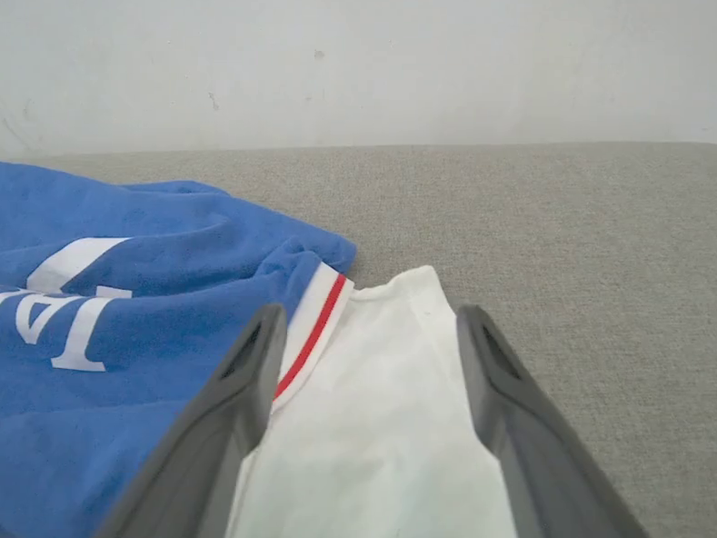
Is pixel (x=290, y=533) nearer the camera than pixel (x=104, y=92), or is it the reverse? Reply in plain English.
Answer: Pixel (x=290, y=533) is closer.
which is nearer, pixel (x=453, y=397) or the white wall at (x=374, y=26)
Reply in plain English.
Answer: Pixel (x=453, y=397) is closer to the camera.
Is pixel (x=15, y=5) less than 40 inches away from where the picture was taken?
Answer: Yes
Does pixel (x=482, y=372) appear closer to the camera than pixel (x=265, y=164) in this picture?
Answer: Yes
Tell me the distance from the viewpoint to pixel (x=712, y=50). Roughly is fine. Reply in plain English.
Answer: It's roughly 17 inches from the lens.
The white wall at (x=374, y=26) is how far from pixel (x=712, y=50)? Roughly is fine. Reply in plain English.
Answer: About 14 inches, straight-line.
